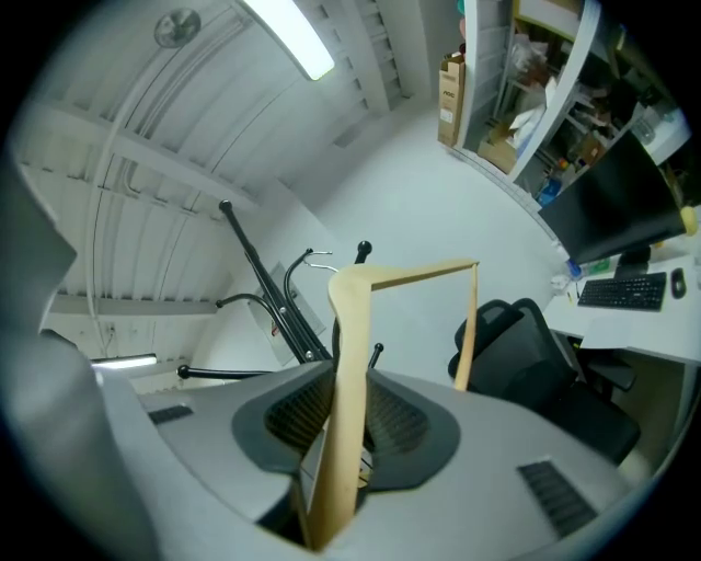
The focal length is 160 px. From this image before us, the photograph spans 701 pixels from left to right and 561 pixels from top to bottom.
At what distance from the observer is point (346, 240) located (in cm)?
114.2

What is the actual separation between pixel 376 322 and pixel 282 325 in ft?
2.16

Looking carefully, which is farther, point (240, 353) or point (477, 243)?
point (240, 353)

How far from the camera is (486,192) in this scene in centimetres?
86.2

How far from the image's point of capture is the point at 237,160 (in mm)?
995

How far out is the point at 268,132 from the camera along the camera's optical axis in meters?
0.98

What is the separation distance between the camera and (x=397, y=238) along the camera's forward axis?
1.02m

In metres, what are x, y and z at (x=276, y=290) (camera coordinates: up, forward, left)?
(-0.023, 0.299, 0.138)

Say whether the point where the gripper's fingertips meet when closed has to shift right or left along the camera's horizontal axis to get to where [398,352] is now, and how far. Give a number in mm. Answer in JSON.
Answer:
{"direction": "right", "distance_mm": 263}

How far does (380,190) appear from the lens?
3.672 ft

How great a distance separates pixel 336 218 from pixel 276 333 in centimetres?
94.7

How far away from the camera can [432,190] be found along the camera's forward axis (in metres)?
0.99

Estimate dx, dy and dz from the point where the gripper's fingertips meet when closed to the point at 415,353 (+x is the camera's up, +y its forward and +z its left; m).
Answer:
(-0.332, 0.671, -0.350)

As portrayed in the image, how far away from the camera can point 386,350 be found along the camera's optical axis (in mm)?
827

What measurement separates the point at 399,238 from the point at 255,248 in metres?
1.11

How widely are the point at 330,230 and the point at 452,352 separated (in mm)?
1103

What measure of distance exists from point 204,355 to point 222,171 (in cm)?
234.1

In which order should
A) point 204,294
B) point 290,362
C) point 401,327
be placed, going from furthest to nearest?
point 204,294 > point 290,362 > point 401,327

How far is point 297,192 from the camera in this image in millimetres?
1405

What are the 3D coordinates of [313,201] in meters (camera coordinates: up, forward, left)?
(0.661, 1.314, 0.300)

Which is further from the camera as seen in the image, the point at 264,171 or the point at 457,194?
the point at 264,171

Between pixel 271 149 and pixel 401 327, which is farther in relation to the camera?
pixel 271 149

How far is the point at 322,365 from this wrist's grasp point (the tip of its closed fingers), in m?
0.01

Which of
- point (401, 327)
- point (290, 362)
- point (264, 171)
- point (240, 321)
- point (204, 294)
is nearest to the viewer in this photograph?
point (401, 327)

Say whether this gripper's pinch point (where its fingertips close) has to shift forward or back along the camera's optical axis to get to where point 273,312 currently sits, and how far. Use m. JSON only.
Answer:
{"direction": "forward", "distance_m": 0.189}

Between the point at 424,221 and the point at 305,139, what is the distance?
1.28m

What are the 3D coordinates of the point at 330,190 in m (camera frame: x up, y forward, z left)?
(0.737, 1.274, 0.157)
